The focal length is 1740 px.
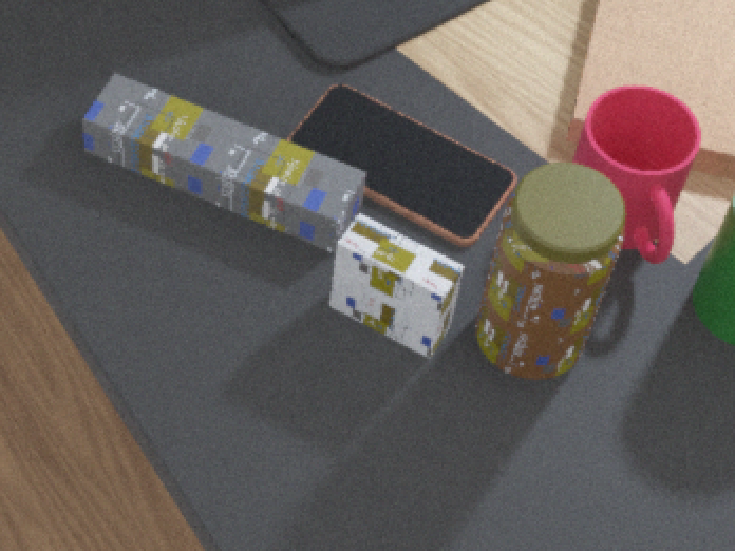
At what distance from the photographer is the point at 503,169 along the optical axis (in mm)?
1215

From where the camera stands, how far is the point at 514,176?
1.21 m

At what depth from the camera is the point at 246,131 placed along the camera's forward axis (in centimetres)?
117.7

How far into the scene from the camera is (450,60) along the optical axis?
127.6cm

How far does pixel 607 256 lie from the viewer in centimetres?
103.2

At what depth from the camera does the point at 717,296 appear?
1140mm

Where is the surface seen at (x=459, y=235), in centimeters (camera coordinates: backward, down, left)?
(-118.1, -2.7, -6.1)

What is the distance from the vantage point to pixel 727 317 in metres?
1.14

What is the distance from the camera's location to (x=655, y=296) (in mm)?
1177

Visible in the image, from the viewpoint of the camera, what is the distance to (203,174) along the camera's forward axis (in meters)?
1.16
